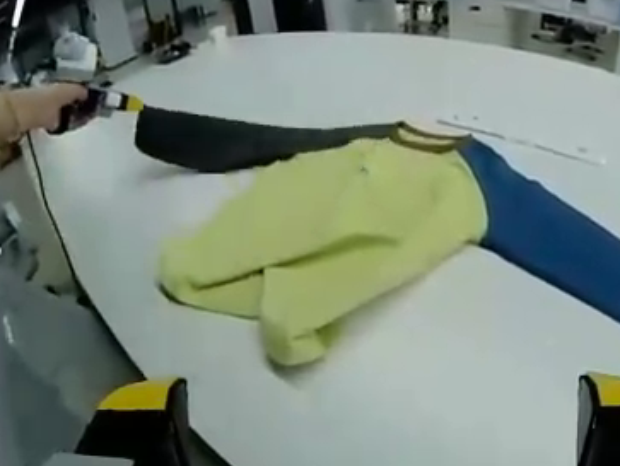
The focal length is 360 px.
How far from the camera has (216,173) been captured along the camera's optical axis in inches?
22.75

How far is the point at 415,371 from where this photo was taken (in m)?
0.272

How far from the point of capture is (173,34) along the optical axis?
5.342 meters

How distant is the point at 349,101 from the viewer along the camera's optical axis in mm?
695

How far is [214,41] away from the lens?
1570mm

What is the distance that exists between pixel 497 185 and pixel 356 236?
200 mm

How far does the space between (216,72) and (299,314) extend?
3.418ft

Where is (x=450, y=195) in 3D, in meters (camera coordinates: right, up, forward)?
(0.165, 0.045, 0.406)

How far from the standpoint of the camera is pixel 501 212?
376mm

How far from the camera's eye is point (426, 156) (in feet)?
1.600

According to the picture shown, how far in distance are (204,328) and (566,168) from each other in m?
0.512

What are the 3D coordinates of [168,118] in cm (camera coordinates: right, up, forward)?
(-24.6, 18.7, 55.9)

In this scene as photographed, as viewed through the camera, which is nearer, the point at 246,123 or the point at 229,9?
the point at 246,123

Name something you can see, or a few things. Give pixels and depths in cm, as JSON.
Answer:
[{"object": "yellow-green garment", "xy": [328, 233], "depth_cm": 41.2}, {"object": "blue sleeve", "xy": [596, 265], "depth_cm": 28.9}, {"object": "white table", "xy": [492, 396], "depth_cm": 23.5}, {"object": "dark grey sleeve", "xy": [253, 135], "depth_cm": 57.6}, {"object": "thin pale strip", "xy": [554, 147], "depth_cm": 45.5}]

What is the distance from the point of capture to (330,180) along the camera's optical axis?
0.487 meters

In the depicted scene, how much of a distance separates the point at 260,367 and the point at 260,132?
1.299 feet

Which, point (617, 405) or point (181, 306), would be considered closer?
point (617, 405)
